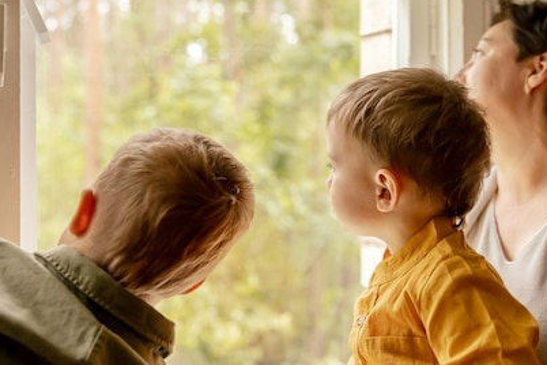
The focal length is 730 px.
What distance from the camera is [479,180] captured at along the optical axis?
1071 millimetres

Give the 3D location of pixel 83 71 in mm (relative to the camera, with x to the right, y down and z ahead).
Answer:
(-523, -306, 2061)

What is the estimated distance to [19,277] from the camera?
0.85 m

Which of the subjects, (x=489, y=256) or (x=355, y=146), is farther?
(x=489, y=256)

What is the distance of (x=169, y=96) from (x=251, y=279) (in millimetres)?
726

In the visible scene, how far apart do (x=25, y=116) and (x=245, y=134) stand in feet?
5.02

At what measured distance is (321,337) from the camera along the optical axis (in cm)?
274

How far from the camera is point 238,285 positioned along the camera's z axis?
8.51 ft

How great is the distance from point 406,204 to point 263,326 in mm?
1736

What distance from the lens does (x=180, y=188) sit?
0.90m

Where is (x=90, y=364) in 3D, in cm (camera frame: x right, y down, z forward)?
(-20, 20, 81)

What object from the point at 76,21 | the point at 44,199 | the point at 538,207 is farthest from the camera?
the point at 76,21

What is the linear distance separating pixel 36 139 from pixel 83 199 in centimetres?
33

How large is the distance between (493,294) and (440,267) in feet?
0.25

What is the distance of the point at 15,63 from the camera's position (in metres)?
1.09

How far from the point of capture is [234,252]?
2.49 m

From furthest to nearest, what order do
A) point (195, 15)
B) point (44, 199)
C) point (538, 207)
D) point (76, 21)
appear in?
1. point (195, 15)
2. point (76, 21)
3. point (44, 199)
4. point (538, 207)

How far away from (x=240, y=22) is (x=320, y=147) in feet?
1.79

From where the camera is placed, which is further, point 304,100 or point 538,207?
point 304,100

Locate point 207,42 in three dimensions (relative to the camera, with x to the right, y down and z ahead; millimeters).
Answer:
(-227, -482, 2570)

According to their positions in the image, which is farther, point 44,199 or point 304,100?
point 304,100

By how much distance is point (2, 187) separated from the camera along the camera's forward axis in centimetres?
108

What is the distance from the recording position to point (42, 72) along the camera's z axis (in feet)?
4.80
